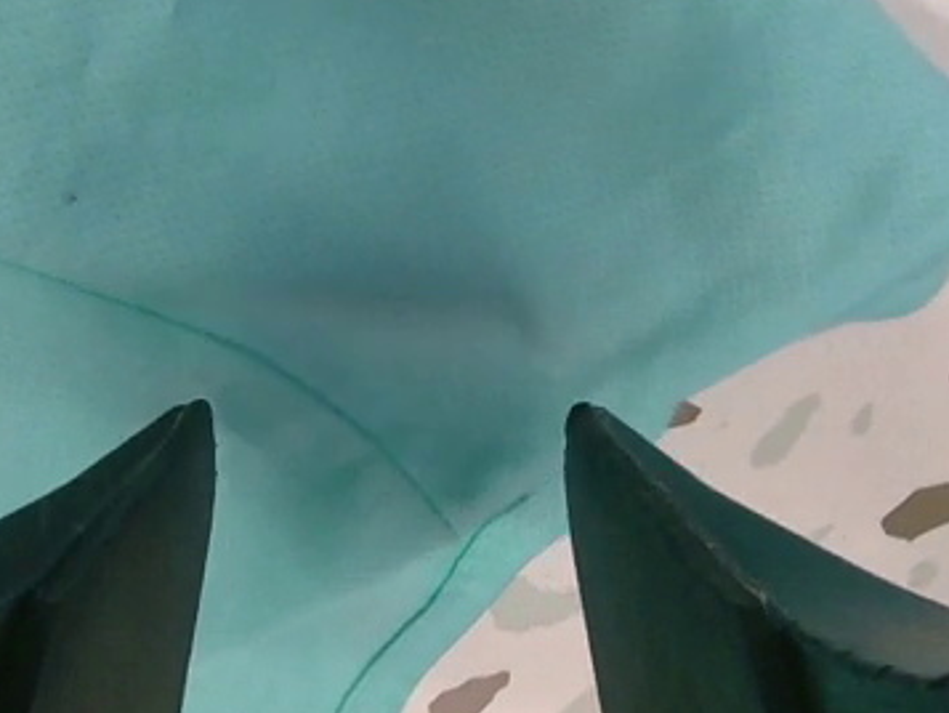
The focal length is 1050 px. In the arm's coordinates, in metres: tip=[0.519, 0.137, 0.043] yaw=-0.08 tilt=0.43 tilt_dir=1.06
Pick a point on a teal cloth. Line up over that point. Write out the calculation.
Teal cloth: at (59, 41)
Where the gripper would land: (370, 372)
Offset right in the picture: about -0.039 m
Offset up in the picture: about 0.052 m
Picture right, in the arm's axes = (cos(yaw), sin(yaw)) = (cos(-0.08), sin(-0.08)) = (0.997, -0.080)
Picture up, in the arm's axes = (-sin(yaw), cos(yaw)) = (0.080, 0.997)
Move = offset right * picture right + offset up * picture up = -0.039 * (0.997, -0.080) + 0.052 * (0.080, 0.997) = (-0.035, 0.055) m
Goal = tip + move = (0.519, 0.137) + (-0.035, 0.055) = (0.484, 0.192) m
Distance to move = sqrt((-0.035)^2 + 0.055^2) = 0.065 m
Lined up to begin with (within 0.02 m)? 0.065 >= 0.02, so no
